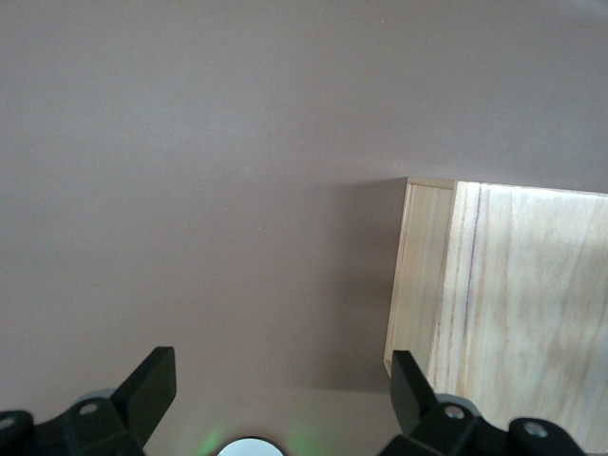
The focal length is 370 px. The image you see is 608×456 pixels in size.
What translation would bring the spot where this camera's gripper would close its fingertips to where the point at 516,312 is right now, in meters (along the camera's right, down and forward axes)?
(0.270, 0.037, 0.289)

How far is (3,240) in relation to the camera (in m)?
0.64

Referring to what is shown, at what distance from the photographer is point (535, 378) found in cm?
47.0

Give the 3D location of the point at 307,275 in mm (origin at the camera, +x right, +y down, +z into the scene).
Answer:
(1, 79, 661)

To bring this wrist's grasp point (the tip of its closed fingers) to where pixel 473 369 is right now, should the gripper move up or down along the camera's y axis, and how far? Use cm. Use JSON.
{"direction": "down", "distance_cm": 11.2}

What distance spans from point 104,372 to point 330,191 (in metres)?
0.54

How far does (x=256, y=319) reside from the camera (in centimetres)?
67.4

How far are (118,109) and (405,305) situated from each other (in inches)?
22.57

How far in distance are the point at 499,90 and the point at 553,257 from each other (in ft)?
1.05

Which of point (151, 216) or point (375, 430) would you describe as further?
point (375, 430)

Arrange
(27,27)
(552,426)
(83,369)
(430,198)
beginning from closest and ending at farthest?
(552,426), (430,198), (27,27), (83,369)

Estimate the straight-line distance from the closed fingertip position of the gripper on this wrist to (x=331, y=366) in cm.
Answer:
56.2

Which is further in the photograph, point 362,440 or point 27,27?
point 362,440

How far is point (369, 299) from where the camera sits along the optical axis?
0.67 meters

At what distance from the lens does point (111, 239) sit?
0.65 metres

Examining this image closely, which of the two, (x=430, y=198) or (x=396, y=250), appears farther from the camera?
(x=396, y=250)

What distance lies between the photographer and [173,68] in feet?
1.98

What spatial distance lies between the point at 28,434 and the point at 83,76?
2.170ft

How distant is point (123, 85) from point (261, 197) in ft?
0.95

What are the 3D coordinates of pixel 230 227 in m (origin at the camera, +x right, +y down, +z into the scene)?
(-0.134, -0.008, 0.646)

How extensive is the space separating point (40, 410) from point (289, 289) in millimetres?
534

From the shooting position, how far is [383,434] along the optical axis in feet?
2.34

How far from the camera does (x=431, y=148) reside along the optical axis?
2.059 feet

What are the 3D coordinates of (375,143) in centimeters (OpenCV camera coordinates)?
(11.7, -15.0, 62.5)

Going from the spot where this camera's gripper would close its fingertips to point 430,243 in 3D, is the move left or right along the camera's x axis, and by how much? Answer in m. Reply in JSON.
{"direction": "right", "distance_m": 0.178}

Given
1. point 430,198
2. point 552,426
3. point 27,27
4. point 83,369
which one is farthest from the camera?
point 83,369

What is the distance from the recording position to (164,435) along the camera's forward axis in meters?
0.71
